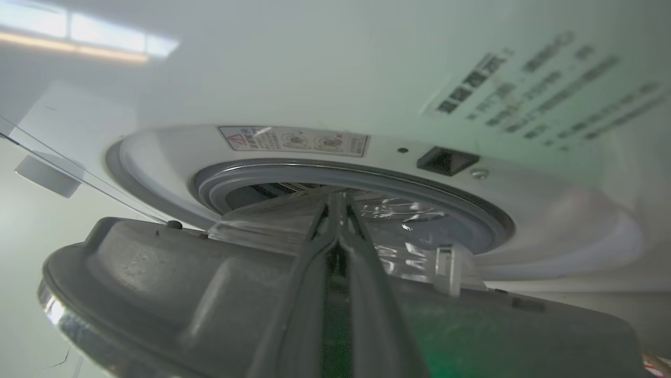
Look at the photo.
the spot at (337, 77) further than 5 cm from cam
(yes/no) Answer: yes
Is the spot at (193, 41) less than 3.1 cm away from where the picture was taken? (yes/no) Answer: no
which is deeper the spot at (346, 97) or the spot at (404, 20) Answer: It's the spot at (346, 97).
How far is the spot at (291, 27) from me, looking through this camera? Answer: It's roughly 5.9 cm from the lens.
